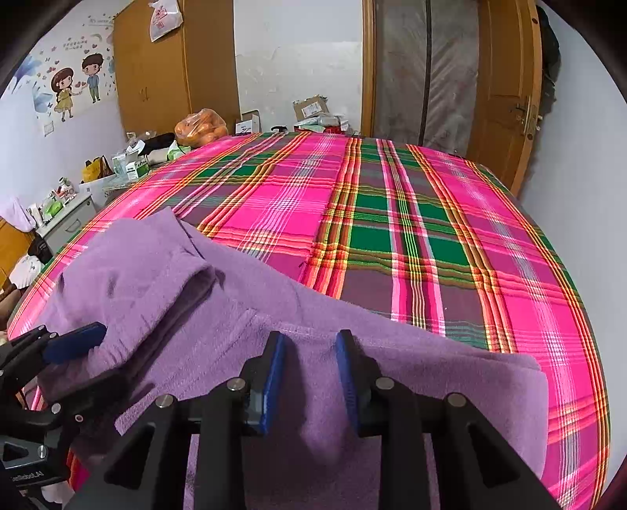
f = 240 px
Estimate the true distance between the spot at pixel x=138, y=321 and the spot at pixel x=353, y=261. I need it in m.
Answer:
Roughly 0.165 meters
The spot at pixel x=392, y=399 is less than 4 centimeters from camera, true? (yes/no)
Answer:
No
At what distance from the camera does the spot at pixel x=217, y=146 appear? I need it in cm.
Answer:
Roughly 52.0 centimeters
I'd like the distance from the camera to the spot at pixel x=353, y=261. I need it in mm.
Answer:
Roughly 193 millimeters
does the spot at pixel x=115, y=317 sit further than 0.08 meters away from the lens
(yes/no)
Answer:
Yes
